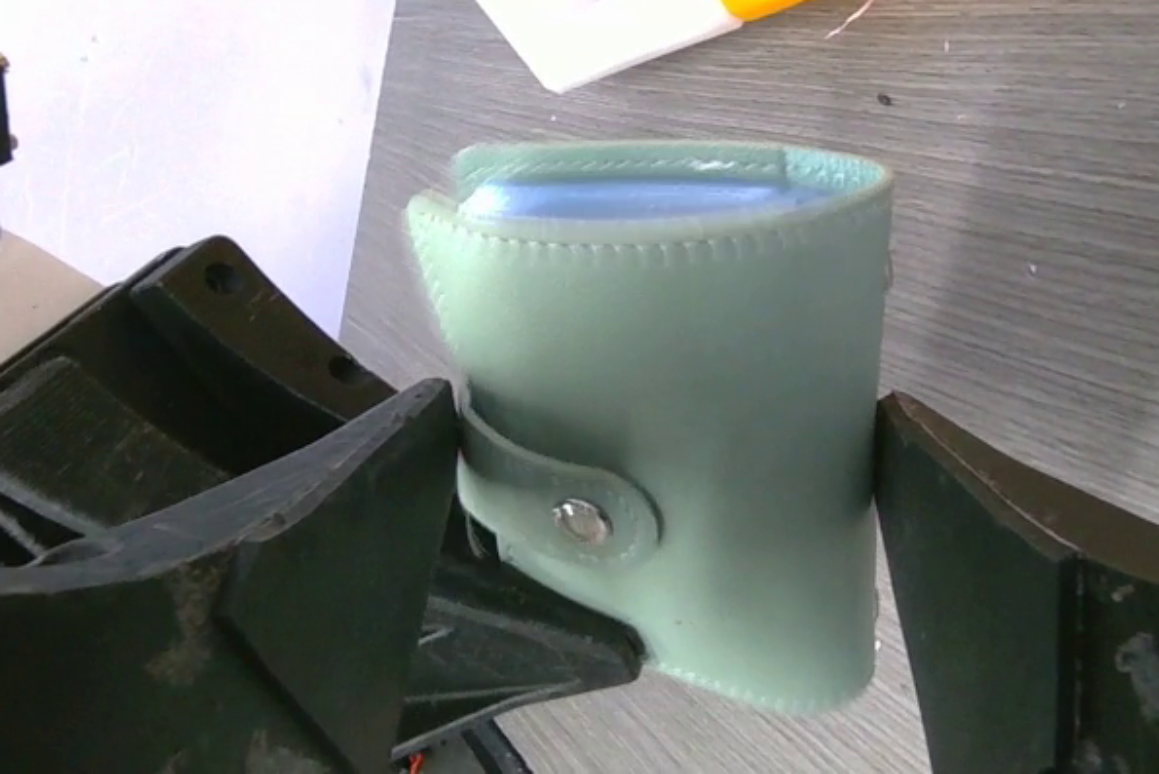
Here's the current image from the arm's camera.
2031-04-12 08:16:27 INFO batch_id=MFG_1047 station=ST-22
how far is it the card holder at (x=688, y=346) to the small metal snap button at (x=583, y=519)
~0.039 metres
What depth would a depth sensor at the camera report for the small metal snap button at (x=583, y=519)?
~0.138 metres
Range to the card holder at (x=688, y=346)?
~0.119 metres
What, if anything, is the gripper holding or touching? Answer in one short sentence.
The gripper is holding a green wallet-like case with a snap strap.
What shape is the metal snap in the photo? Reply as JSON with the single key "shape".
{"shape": "round"}
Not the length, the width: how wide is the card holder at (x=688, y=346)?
~0.067 metres
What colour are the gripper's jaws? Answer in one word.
Black
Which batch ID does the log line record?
Batch ID MFG_1047
